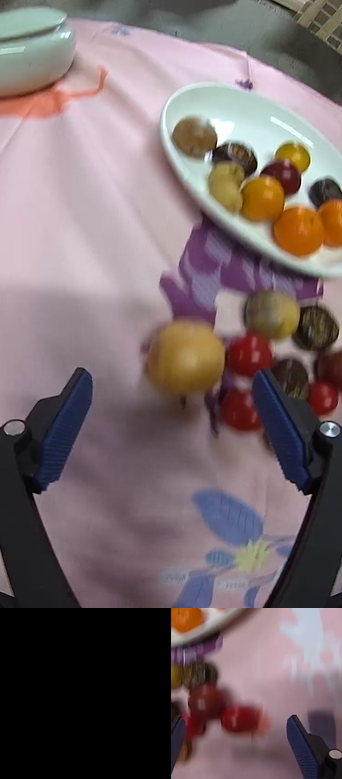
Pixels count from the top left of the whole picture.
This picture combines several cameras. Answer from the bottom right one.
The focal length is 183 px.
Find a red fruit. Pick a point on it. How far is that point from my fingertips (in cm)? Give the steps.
Where the fingertips would meet: pixel (239, 722), depth ~ 12.9 cm
Red fruit: pixel (239, 718), depth ~ 15.4 cm
Forward = object depth - fingertip depth = 15.4 - 12.9 = 2.5 cm
Right of the fingertips ~ 0.1 cm
Down from the fingertips ~ 0.4 cm
Total distance = sqrt(forward**2 + right**2 + down**2) = sqrt(2.5**2 + 0.1**2 + 0.4**2) = 2.5 cm
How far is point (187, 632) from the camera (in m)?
0.22
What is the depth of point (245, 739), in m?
0.17
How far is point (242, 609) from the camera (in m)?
0.21
